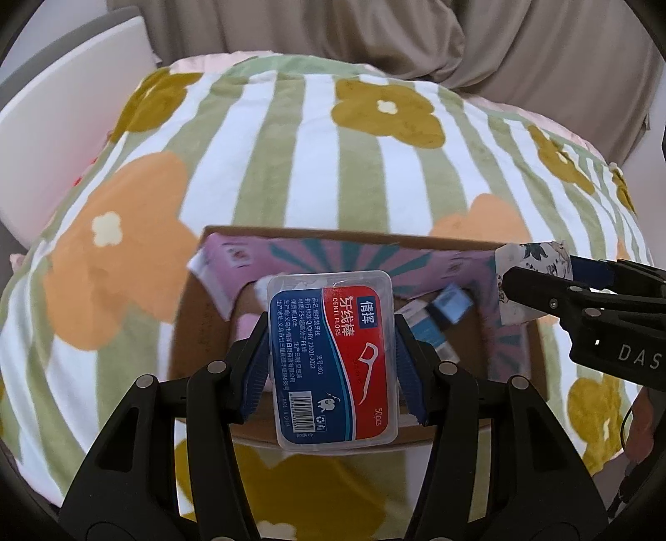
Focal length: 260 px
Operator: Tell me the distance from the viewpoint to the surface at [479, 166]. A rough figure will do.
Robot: Looks like 44 centimeters.
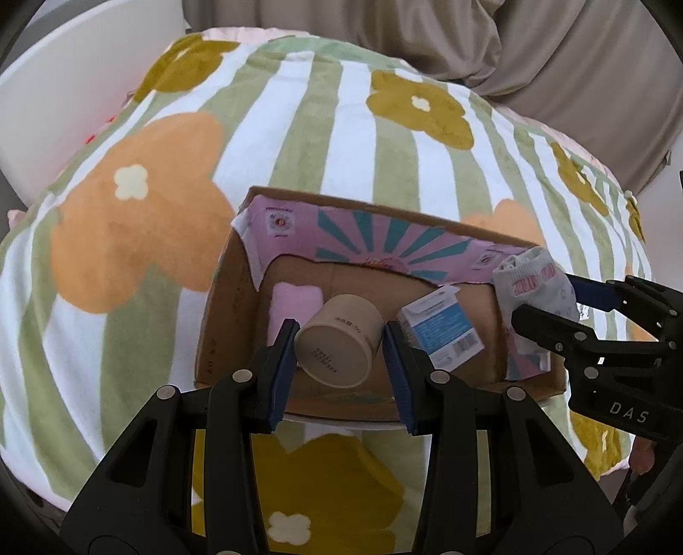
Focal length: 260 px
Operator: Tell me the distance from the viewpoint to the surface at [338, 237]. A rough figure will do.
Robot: Looks like 28 centimeters.
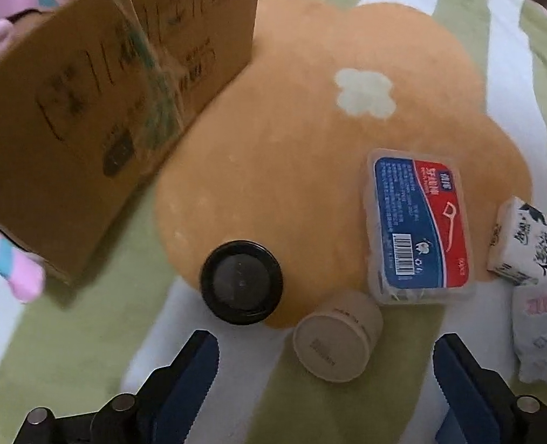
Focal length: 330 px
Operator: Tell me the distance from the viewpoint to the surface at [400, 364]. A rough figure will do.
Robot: Looks like 15 centimeters.
